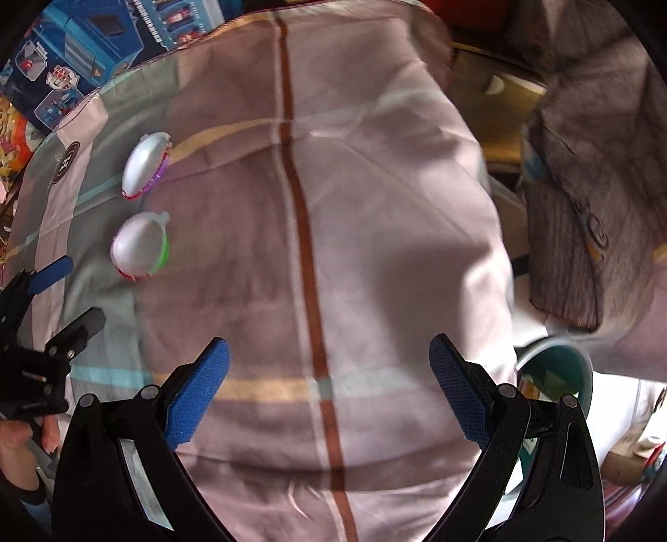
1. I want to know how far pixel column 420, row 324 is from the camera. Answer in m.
0.153 m
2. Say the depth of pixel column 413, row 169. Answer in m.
0.145 m
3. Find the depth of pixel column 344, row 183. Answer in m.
0.162 m
